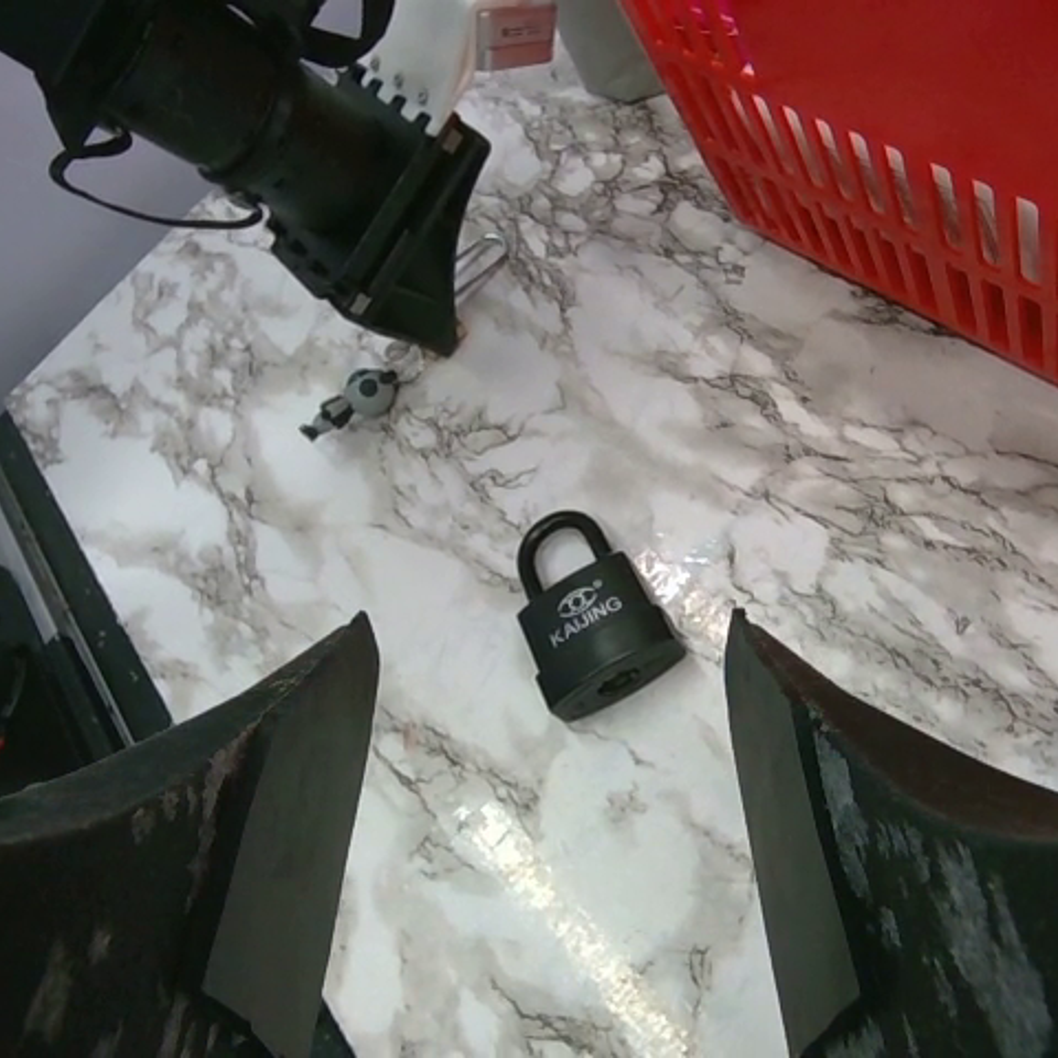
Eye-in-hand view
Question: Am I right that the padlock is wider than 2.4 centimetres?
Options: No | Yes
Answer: Yes

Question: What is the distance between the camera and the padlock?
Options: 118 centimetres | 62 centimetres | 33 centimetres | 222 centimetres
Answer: 33 centimetres

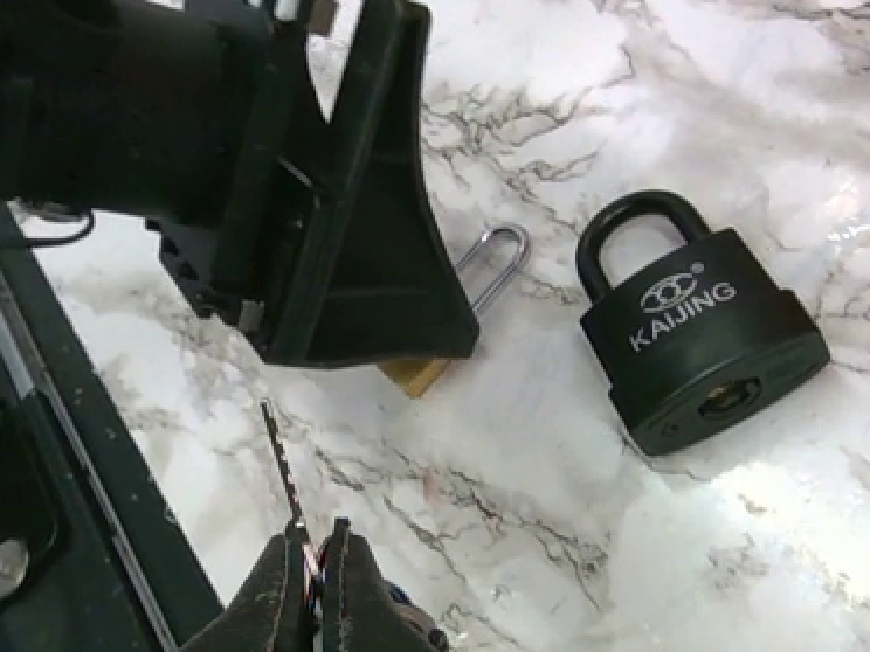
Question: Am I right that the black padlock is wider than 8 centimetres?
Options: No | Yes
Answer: No

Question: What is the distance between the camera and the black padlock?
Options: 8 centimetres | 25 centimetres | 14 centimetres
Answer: 25 centimetres

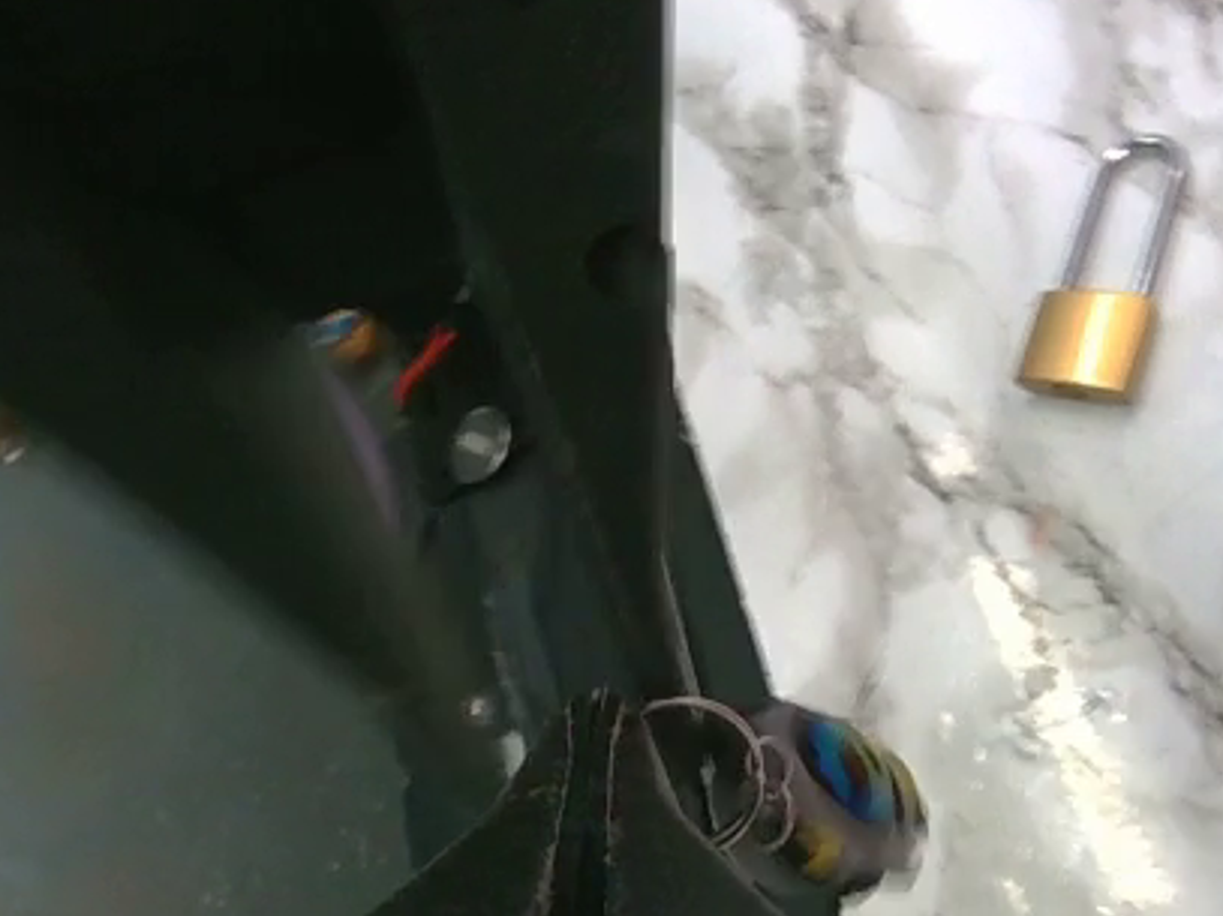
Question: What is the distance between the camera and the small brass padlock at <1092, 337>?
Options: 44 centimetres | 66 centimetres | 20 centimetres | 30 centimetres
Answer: 30 centimetres

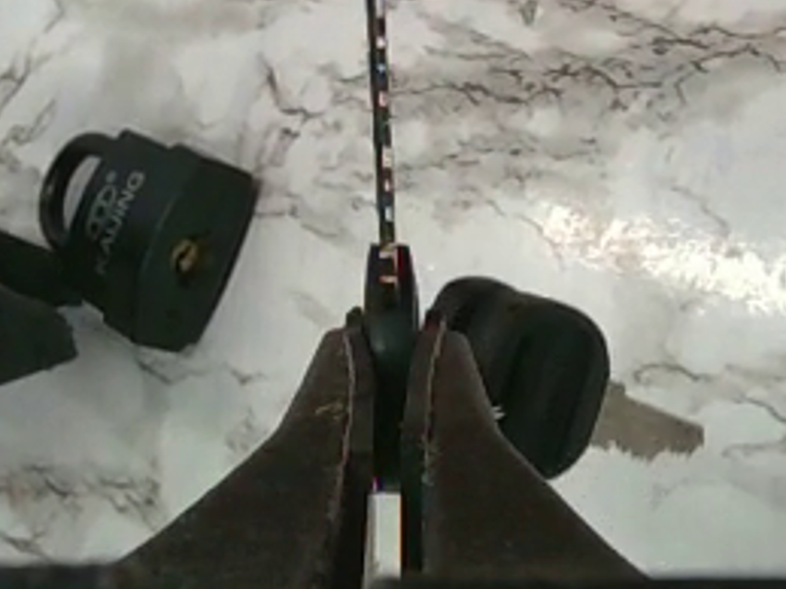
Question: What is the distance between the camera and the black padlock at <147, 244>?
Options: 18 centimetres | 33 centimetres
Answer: 33 centimetres

